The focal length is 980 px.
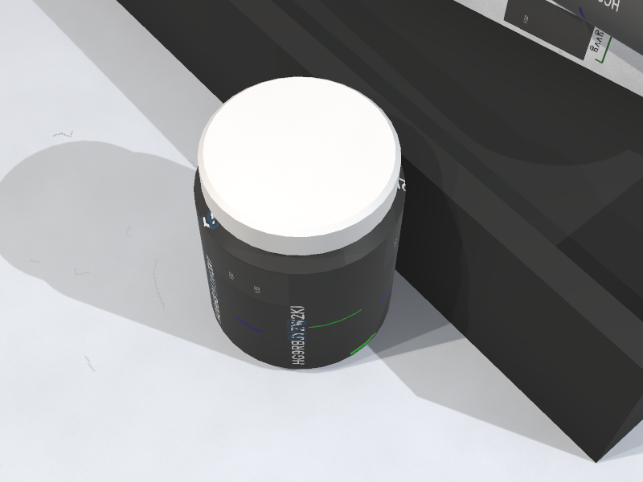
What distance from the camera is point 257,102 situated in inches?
13.54

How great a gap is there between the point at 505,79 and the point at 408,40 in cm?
5.3

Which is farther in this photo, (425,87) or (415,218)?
(425,87)

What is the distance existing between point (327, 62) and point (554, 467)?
180mm

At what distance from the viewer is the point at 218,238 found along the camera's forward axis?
0.335 m

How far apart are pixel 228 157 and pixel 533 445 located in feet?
0.536

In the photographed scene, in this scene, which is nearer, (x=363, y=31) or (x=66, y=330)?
(x=66, y=330)

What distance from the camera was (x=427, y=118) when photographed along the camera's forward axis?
1.528 ft

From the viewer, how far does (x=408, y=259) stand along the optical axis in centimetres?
40.7

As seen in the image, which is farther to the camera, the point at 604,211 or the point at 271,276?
the point at 604,211

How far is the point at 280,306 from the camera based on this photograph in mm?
349

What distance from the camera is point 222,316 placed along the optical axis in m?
0.386

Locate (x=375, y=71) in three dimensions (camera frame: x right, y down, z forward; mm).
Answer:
(27, -83, 482)

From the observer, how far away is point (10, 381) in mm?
392

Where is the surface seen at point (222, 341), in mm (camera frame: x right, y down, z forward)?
(-41, 41, 403)

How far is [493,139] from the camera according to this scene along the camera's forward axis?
459 mm

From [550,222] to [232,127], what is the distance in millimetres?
165
